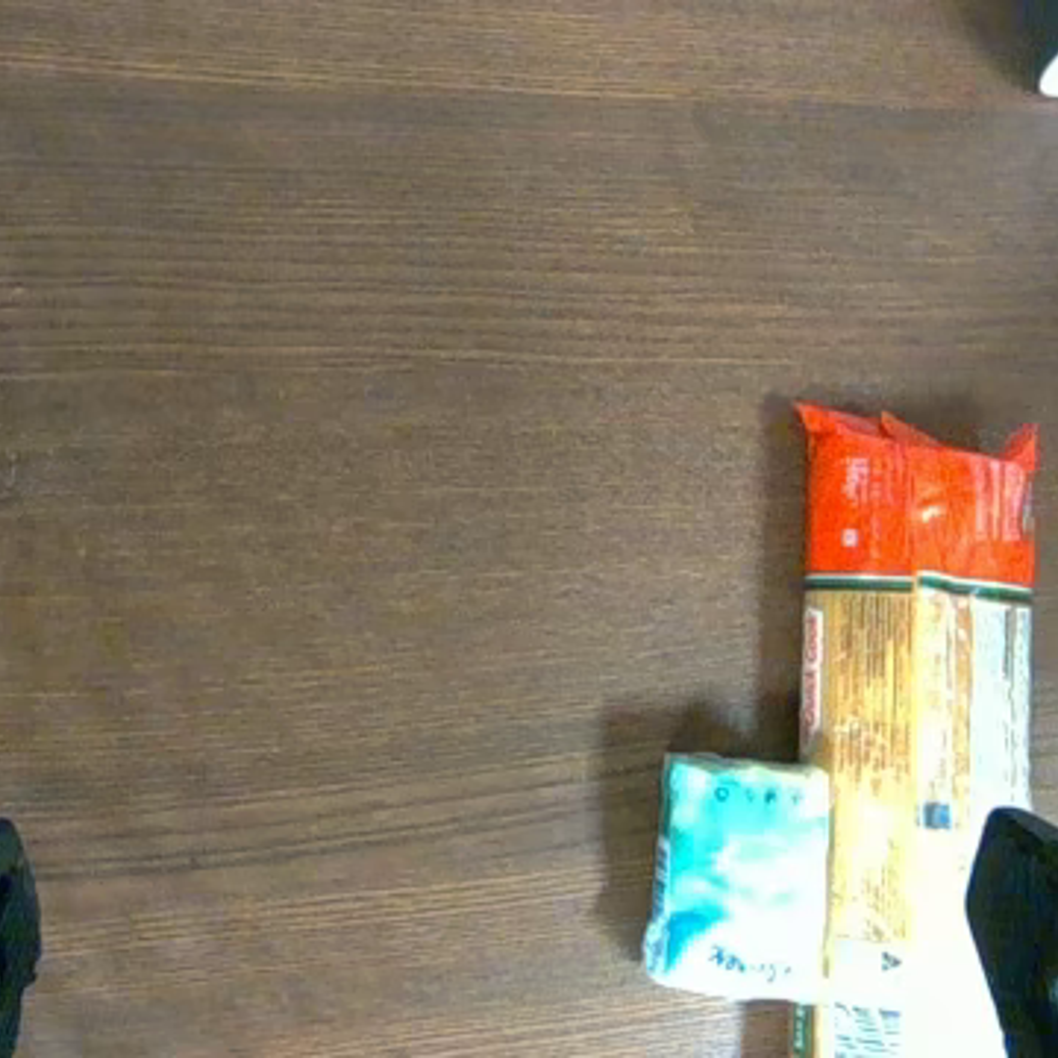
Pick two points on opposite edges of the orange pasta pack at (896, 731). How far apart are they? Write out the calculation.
True size ≈ 7.7 cm
Edges: (800, 731), (1026, 733)
Apparent size = √((1026 − 800)² + (733 − 731)²) = 226 px
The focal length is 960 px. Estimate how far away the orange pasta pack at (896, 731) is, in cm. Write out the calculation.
Distance from the camera = focal length × true size ÷ apparent size = 960 × 7.7 ÷ 226 = 32.7 cm
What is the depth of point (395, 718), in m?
0.327
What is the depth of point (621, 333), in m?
0.358
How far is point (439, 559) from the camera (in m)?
0.336
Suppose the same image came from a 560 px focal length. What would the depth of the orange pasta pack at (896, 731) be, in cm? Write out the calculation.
Distance from the camera = focal length × true size ÷ apparent size = 560 × 7.7 ÷ 226 = 19.1 cm
